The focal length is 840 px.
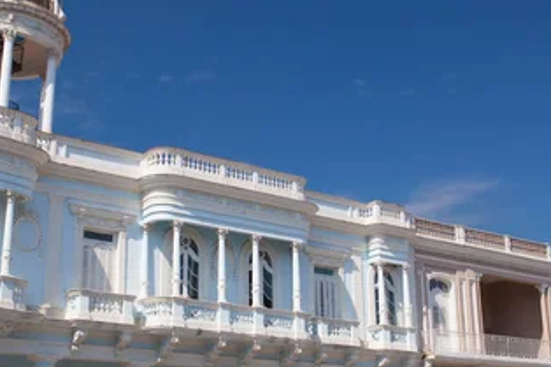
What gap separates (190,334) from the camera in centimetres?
2499

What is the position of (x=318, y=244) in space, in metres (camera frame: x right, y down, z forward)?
(1.57, 2.26, 30.90)

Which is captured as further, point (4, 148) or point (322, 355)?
point (322, 355)

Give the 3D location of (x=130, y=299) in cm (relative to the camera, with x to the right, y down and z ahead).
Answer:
(-426, 341, 2451)

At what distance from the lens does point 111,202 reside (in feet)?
85.7

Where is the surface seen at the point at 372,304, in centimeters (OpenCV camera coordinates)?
(363, 453, 3152)

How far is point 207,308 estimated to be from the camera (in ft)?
85.0

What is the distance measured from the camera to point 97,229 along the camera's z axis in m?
25.7

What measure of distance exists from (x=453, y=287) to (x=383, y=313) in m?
5.55

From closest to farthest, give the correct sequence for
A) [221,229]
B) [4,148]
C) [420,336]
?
[4,148] < [221,229] < [420,336]

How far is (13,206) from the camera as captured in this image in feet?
75.5

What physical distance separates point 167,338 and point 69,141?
22.2ft

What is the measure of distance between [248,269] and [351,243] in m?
5.12

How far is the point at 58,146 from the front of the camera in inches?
1007

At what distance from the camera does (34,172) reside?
77.9 ft

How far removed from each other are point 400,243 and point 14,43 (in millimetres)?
15906

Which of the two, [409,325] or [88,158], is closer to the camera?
[88,158]

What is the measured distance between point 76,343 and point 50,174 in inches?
204

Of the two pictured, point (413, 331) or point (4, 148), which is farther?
point (413, 331)

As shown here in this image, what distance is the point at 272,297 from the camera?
2901 centimetres

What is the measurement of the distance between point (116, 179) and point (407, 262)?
1241cm

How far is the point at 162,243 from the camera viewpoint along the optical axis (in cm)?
2676

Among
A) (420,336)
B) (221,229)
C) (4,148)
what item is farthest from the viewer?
(420,336)
